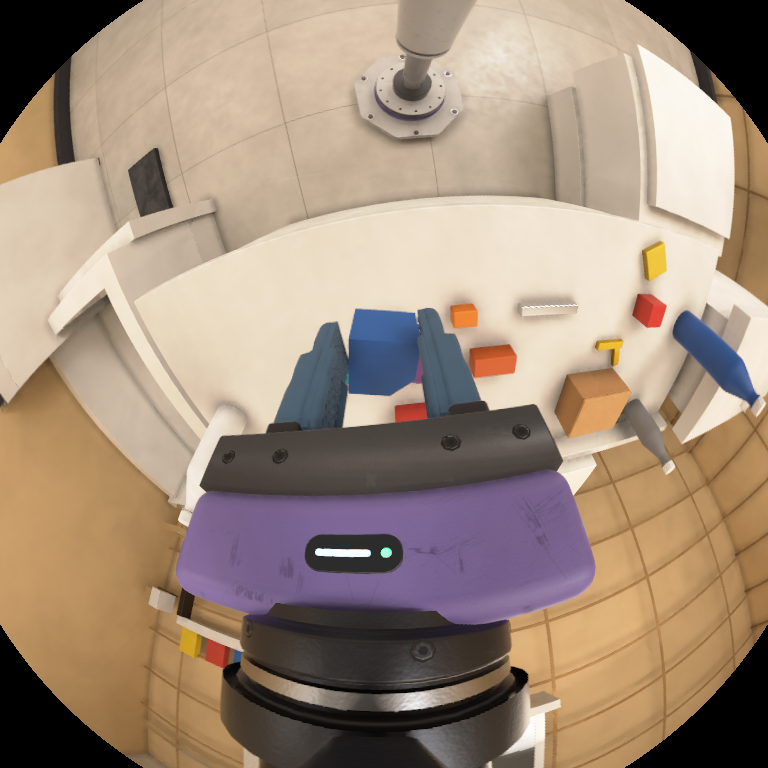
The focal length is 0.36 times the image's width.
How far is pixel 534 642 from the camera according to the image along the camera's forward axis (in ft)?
2.233

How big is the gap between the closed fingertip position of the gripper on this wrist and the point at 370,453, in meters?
0.098

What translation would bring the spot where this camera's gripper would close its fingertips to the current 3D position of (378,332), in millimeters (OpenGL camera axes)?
(-2, 3, -2)

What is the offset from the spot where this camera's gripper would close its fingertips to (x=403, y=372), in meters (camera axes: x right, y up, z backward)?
(0.013, -0.020, -0.009)

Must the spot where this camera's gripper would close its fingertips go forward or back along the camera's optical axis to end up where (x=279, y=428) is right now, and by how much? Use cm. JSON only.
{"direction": "back", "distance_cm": 6.6}

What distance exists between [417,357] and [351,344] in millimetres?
38

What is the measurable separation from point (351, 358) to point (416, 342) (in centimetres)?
3.8

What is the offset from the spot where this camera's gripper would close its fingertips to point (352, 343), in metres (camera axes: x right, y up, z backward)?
(-0.016, -0.004, 0.003)

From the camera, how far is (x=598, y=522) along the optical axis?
1.020 m

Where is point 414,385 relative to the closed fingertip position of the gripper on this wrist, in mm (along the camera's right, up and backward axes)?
(46, -29, -247)

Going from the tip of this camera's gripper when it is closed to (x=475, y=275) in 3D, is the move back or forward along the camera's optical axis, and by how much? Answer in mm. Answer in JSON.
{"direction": "forward", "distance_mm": 137}

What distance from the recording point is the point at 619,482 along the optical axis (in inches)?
44.78

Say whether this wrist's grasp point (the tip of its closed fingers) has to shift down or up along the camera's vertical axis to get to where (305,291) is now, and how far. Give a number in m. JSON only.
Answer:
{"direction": "up", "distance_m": 0.084}

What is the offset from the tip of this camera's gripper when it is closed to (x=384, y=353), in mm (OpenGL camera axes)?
(2, -10, -1)

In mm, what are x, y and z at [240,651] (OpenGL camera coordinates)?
(-676, -1259, -707)

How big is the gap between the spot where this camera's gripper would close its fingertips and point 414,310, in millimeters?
185

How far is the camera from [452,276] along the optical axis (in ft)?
0.954

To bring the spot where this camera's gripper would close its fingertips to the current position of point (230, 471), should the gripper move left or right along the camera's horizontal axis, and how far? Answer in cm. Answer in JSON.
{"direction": "left", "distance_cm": 4.0}

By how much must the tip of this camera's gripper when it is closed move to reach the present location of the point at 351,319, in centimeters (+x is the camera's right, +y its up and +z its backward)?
(-3.9, 5.3, -17.8)

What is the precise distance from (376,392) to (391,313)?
52 mm
